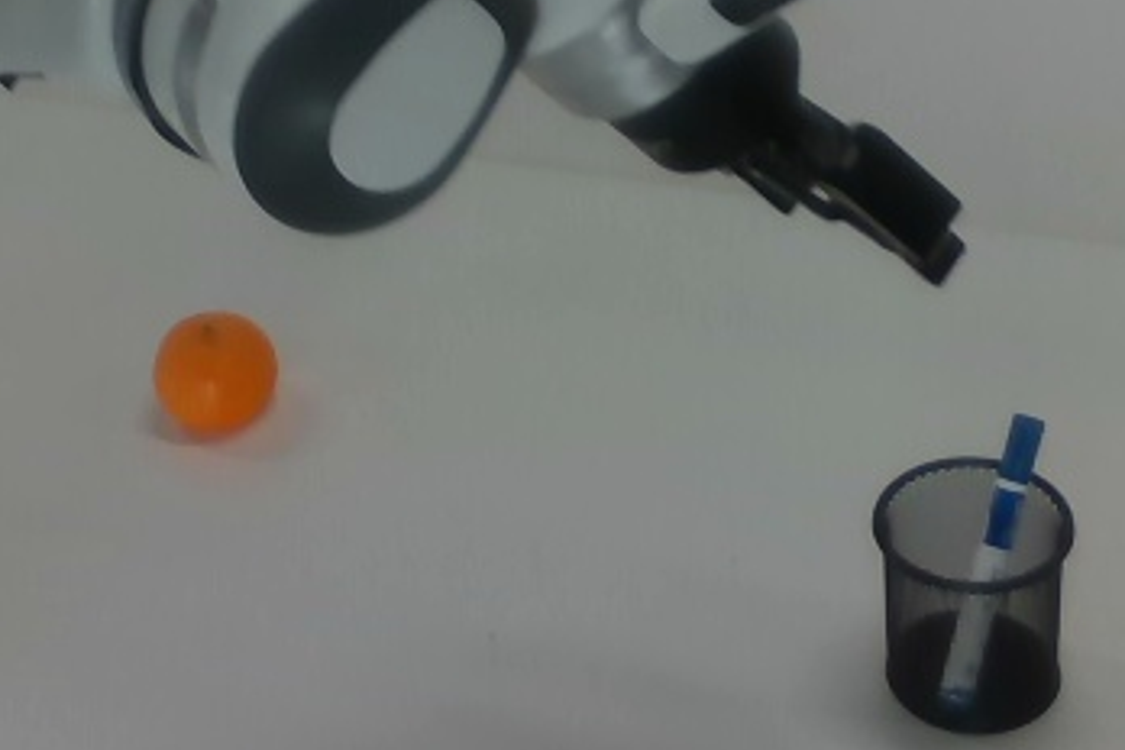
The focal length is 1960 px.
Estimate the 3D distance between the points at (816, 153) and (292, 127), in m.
0.222
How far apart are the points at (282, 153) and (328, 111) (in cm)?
2.2
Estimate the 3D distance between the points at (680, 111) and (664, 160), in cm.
3.5
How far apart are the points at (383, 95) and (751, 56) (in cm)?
16.5
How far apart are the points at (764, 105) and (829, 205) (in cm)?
6.0
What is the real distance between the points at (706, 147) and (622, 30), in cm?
7.7
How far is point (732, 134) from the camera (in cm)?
72.7
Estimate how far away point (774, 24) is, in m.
0.729
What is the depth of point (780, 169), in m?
0.764
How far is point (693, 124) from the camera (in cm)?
72.0
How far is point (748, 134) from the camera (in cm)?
72.9
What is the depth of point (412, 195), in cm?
65.2
